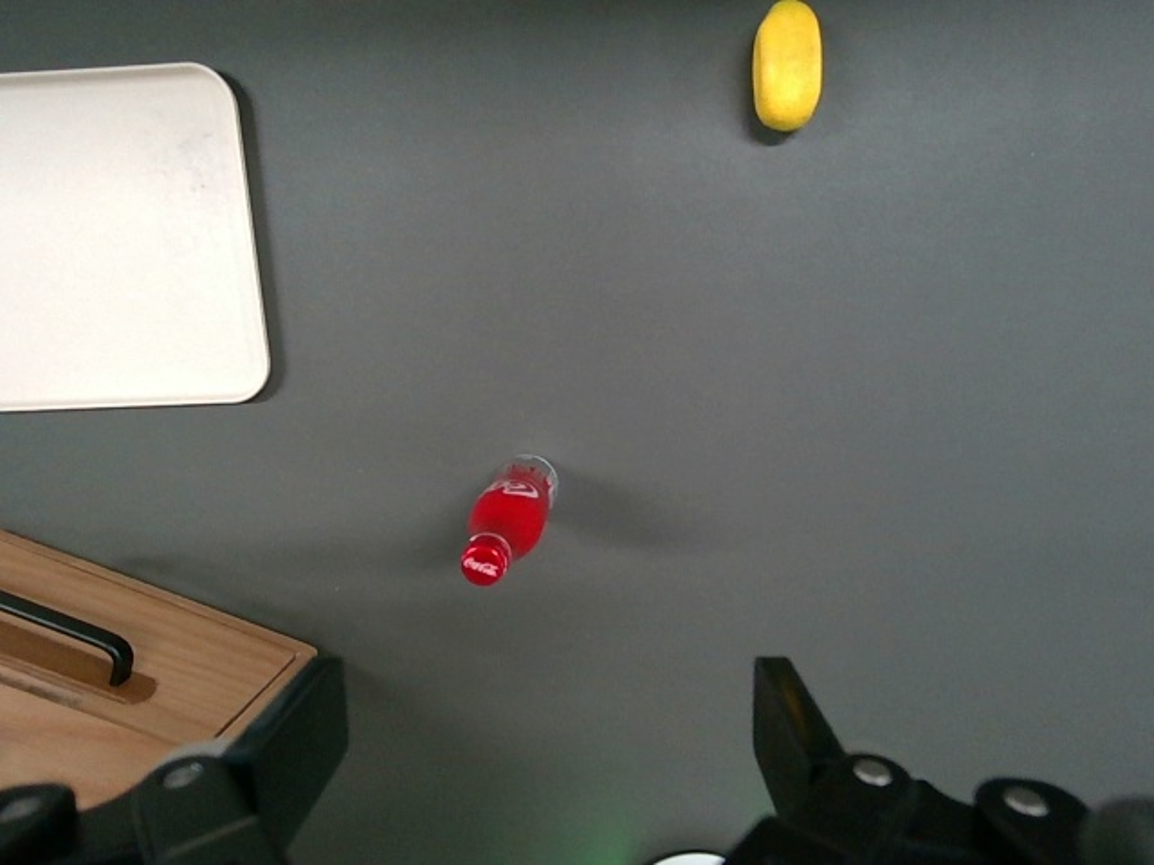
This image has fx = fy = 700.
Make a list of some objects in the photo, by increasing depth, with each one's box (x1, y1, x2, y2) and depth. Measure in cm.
- red coca-cola bottle: [460, 454, 557, 586]; 47.3 cm
- yellow mango: [752, 0, 822, 132]; 50.0 cm
- wooden drawer box: [0, 532, 316, 807]; 56.5 cm
- white tray: [0, 63, 269, 411]; 58.8 cm

